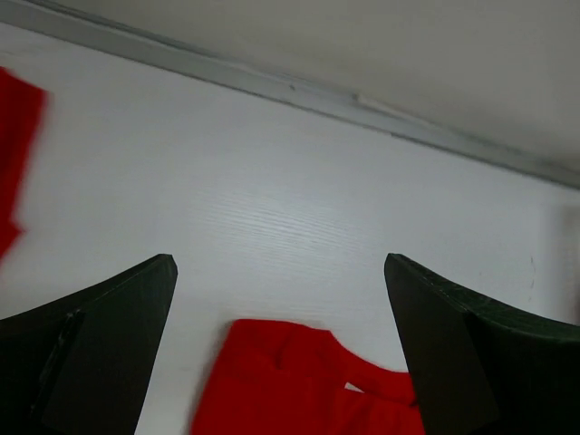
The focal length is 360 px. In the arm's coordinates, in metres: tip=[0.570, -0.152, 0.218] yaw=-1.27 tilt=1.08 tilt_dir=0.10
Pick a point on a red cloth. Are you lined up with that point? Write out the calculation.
Red cloth: pixel (281, 375)
Where the gripper would land if lowered vertically: (209, 271)
Offset right in the picture: about 0.071 m
Offset up in the picture: about -0.101 m
Picture right, in the arm's axes = (cos(yaw), sin(yaw)) = (cos(-1.27), sin(-1.27)) = (0.296, -0.955)
Picture up, in the arm's axes = (-sin(yaw), cos(yaw)) = (0.955, 0.296)
Move = offset right * picture right + offset up * picture up = 0.071 * (0.296, -0.955) + (-0.101) * (0.955, 0.296) = (-0.075, -0.098) m
Goal = tip + move = (0.570, -0.152) + (-0.075, -0.098) = (0.495, -0.250) m
Length of the move = sqrt((-0.075)^2 + (-0.098)^2) = 0.123 m
Lined up (within 0.02 m)? 0.123 >= 0.02, so no
